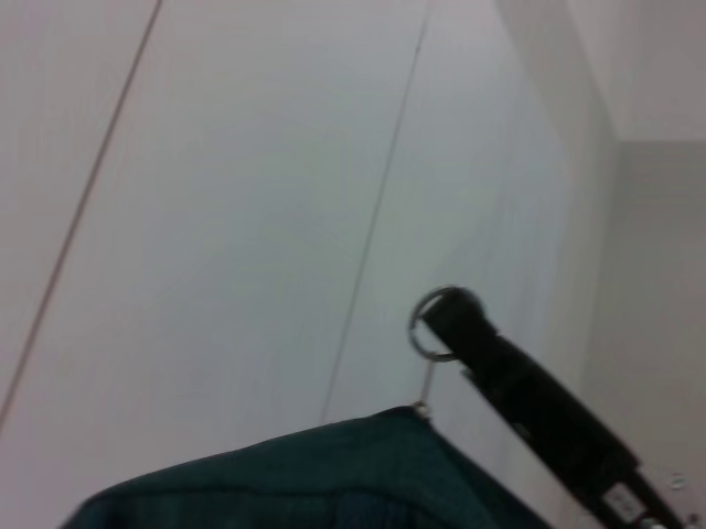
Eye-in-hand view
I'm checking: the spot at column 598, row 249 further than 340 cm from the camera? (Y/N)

N.

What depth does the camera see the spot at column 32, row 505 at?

The spot at column 32, row 505 sits about 45.6 cm away.

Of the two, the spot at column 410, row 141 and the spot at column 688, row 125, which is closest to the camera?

Looks like the spot at column 410, row 141.

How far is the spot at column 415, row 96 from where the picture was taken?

It's 83.3 cm away.

